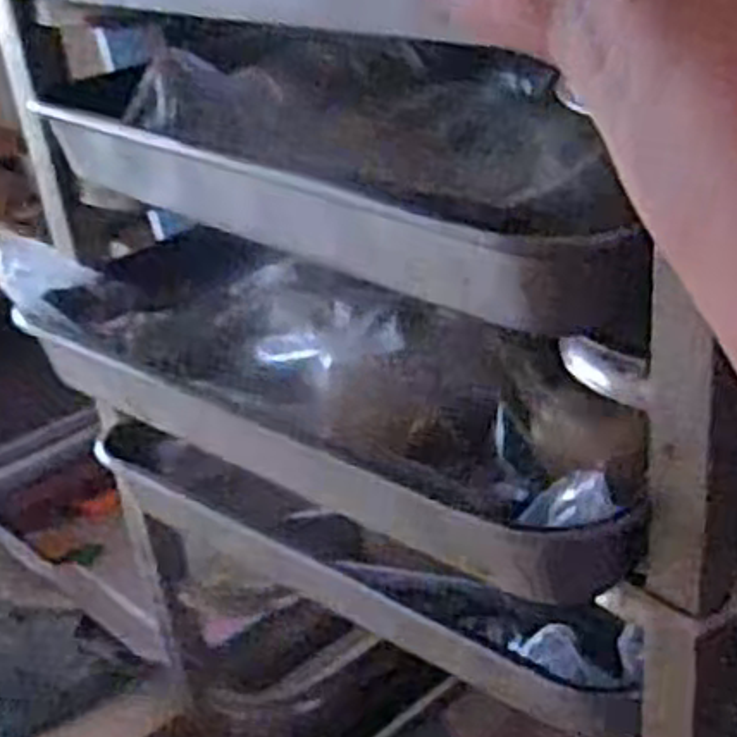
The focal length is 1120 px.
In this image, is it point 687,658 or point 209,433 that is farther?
point 209,433

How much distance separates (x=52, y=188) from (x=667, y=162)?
0.511 metres

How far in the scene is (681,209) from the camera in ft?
0.774

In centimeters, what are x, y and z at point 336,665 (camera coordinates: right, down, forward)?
(-2.7, 25.3, 94.6)

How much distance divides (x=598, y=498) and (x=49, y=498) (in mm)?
883

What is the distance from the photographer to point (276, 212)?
497 mm

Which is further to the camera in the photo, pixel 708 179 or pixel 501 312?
pixel 501 312

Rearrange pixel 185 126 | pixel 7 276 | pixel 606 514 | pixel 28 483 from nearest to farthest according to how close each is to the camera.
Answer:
pixel 606 514, pixel 185 126, pixel 7 276, pixel 28 483

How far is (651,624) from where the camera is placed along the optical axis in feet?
1.388

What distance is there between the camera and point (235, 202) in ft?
1.680

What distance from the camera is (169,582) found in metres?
0.862

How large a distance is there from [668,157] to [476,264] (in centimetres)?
20.8

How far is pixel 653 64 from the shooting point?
0.234 meters

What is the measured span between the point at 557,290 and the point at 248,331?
0.737ft

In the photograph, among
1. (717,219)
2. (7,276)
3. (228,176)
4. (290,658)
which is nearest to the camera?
(717,219)

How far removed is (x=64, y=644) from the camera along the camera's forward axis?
0.963 m

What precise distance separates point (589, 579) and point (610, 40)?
0.251 metres

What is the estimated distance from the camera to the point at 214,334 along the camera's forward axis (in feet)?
2.047

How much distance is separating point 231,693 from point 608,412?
0.554 m

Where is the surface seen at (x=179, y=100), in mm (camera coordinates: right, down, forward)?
(-93, -133, 578)

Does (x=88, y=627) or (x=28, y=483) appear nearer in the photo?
(x=88, y=627)

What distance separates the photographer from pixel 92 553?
1136mm

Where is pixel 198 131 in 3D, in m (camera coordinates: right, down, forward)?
(-0.084, -0.118, 0.575)
